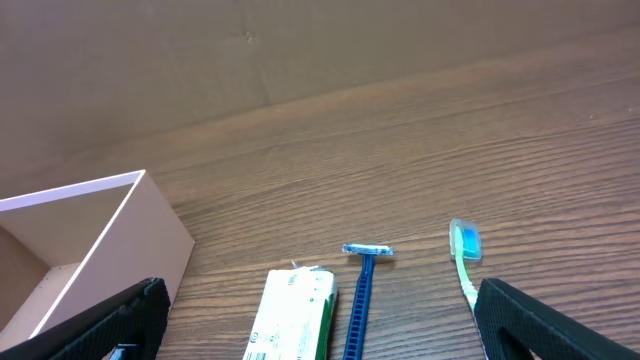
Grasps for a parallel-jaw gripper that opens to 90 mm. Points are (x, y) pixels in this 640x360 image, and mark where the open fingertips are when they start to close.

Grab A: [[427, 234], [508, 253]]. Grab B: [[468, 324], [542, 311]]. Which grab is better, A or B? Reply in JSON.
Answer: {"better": "A", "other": "misses"}

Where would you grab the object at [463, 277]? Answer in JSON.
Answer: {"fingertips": [[427, 250], [504, 245]]}

